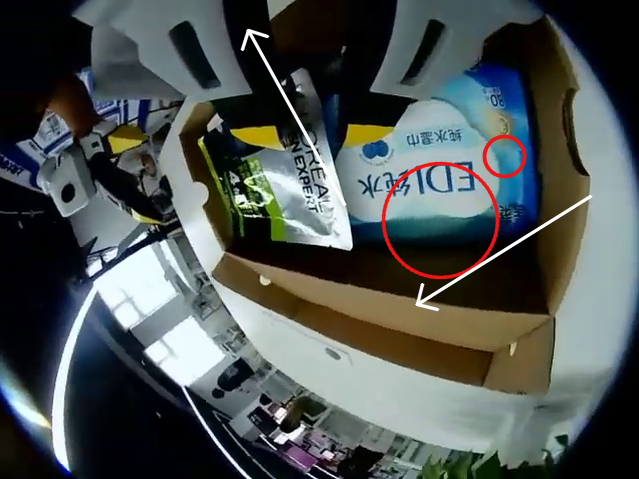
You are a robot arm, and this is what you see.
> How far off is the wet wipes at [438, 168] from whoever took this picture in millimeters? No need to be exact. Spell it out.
One hundred three millimetres.
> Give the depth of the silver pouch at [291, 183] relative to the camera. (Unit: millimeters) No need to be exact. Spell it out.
One hundred forty millimetres.
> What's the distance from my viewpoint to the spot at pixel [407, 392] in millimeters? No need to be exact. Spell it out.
Three hundred seventeen millimetres.
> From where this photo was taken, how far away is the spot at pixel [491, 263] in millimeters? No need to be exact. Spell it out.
Eighty-seven millimetres.
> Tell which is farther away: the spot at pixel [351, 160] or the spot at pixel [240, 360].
The spot at pixel [240, 360].
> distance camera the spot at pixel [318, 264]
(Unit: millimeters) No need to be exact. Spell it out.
One hundred forty-nine millimetres.
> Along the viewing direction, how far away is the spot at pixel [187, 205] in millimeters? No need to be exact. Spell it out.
Five hundred sixty millimetres.
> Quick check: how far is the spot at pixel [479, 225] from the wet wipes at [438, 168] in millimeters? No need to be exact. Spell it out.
Forty-four millimetres.
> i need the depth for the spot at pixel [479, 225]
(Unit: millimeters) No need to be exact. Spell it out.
One hundred three millimetres.
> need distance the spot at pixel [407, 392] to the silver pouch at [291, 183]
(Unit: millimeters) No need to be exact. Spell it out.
Four hundred thirty-three millimetres.
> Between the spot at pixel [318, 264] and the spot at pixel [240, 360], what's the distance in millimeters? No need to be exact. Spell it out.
Three thousand six hundred fifty-seven millimetres.
